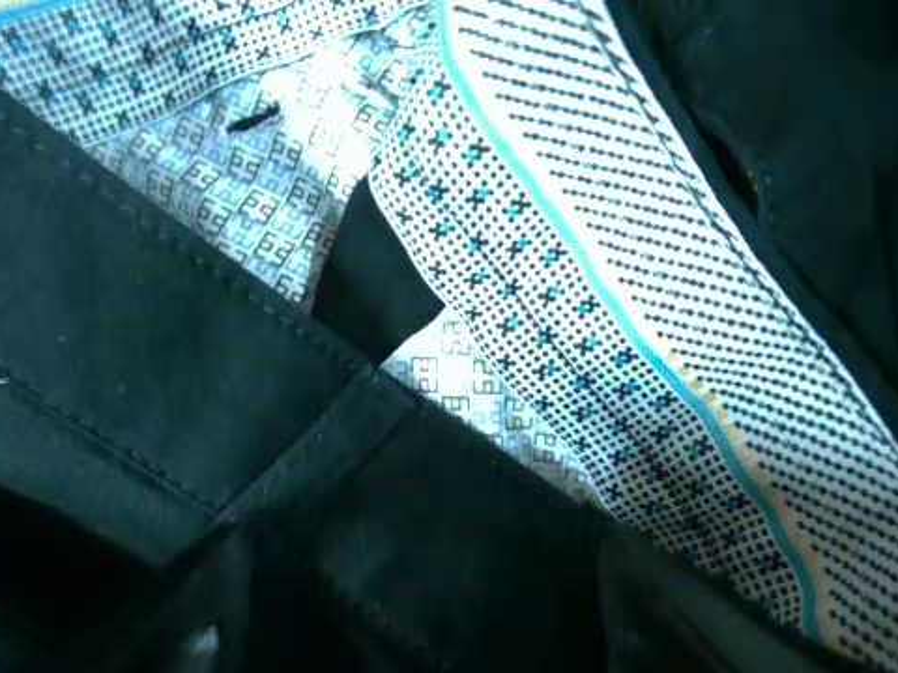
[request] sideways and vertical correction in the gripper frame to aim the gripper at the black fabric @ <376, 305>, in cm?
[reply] The gripper should go 1 cm to the left and 3 cm up.
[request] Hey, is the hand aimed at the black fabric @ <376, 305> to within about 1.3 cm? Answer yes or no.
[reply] No
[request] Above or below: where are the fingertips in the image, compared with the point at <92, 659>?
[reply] In the image, the fingertips are above the point at <92, 659>.
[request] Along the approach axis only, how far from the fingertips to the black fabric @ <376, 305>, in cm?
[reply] Estimated 3 cm.
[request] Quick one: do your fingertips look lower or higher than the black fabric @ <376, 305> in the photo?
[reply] In the photo, the fingertips appear lower than the black fabric @ <376, 305>.
